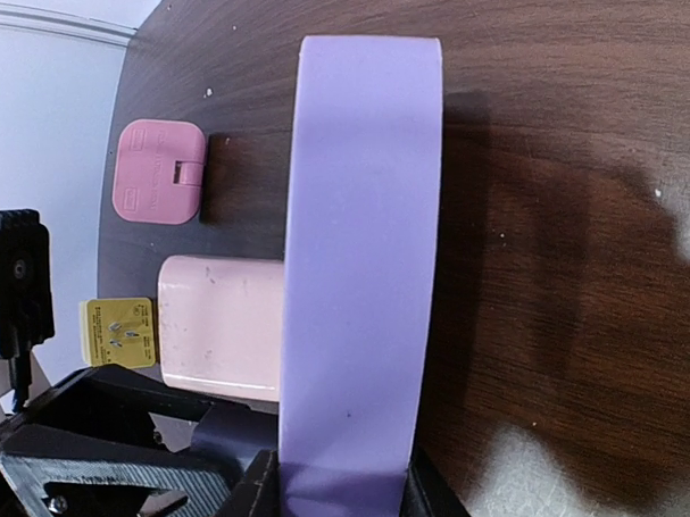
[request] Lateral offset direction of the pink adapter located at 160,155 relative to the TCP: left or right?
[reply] Left, judging by the image.
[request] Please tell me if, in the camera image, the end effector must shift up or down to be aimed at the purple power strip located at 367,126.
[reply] In the picture, up.
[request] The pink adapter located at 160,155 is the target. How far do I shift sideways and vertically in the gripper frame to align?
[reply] Move 10.8 centimetres to the left and 6.0 centimetres up.
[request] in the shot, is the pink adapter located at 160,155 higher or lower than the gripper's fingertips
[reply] In the shot, the pink adapter located at 160,155 appears higher than the gripper's fingertips.
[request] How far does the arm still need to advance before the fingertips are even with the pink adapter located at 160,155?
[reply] That'd be 16.2 centimetres.
